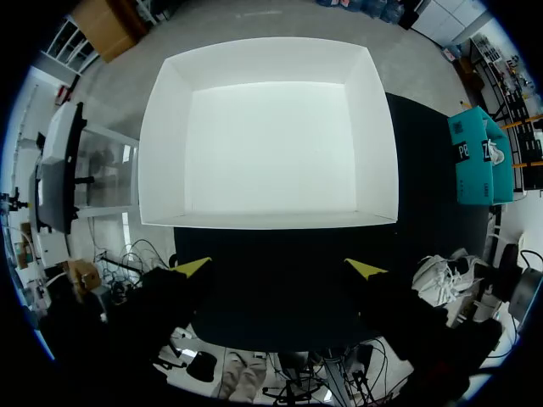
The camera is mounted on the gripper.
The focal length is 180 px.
[request] Is the point at x=219, y=69 set back farther from the camera than the point at x=300, y=328?
[reply] No
[request] Tell me how much more distant the point at x=382, y=78 is than the point at x=230, y=213. Tell me briefly.
[reply] The point at x=382, y=78 is 74 centimetres farther back.
[request] The point at x=382, y=78 from the point at x=327, y=261, distance? Tell me briefly.
[reply] Roughly 164 centimetres in a straight line.
[request] what is distance of the point at x=327, y=261 to the camera
Tell me briefly.
[reply] The point at x=327, y=261 sits about 35 centimetres away.
[request] Find the real distance, not the image one, between the point at x=219, y=69 and the point at x=300, y=328. Tell me briefly.
[reply] Best guess: 63 centimetres.
[request] Need depth of the point at x=341, y=101 from the camera. Tell me briefly.
[reply] I'd estimate 34 centimetres.
[request] How far is the point at x=230, y=213 away from the point at x=341, y=101? Tell me briefly.
[reply] Close to 35 centimetres.
